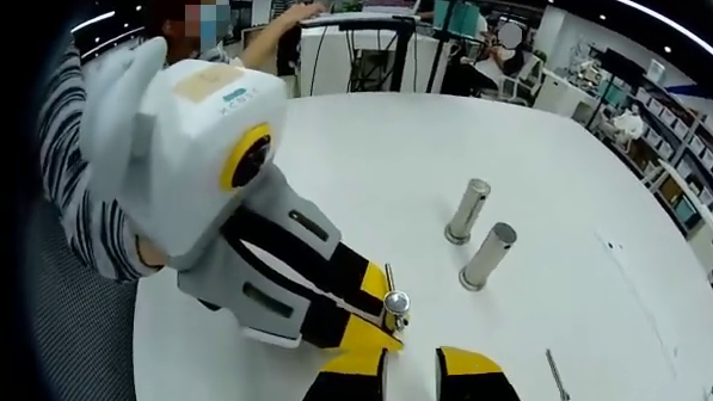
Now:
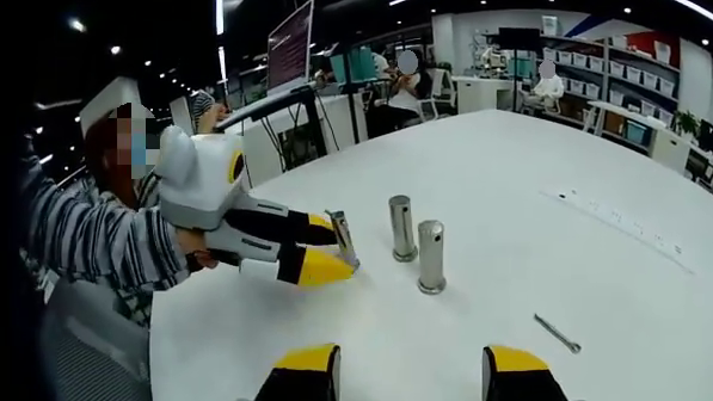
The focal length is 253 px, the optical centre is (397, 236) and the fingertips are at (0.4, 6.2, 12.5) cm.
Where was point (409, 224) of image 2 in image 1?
[476, 211]
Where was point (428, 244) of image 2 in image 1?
[494, 246]
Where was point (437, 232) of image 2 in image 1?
[510, 241]
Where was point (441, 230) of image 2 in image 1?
[513, 240]
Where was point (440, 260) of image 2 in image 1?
[495, 264]
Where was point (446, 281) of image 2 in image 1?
[486, 282]
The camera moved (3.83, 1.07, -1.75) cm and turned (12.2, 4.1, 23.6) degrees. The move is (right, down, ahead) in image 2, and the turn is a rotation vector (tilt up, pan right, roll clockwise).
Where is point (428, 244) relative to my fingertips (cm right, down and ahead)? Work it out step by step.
Same point in image 1: (494, 246)
Lens distortion: too large to triangulate
Depth by eye ≈ 18.9 cm
Right of the camera = (x − centre x) × depth / focal length = (428 − 397) × 18.9 / 253 = 2.3 cm
Down from the camera = (y − centre y) × depth / focal length = (244 − 236) × 18.9 / 253 = 0.6 cm
From the fingertips = (right, down, depth) − fingertips = (2.3, 0.6, 18.9) − (0.4, 6.2, 12.5) = (1.9, -5.6, 6.4) cm
Between the fingers? no
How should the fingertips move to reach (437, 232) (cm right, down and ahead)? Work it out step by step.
Same point in image 1: (510, 241)
Lens distortion: too large to triangulate
Depth by eye ≈ 18.4 cm
Right of the camera = (x − centre x) × depth / focal length = (437 − 397) × 18.4 / 253 = 2.9 cm
Down from the camera = (y − centre y) × depth / focal length = (232 − 236) × 18.4 / 253 = -0.3 cm
From the fingertips = (right, down, depth) − fingertips = (2.9, -0.3, 18.4) − (0.4, 6.2, 12.5) = (2.5, -6.5, 5.9) cm
Between the fingers? no
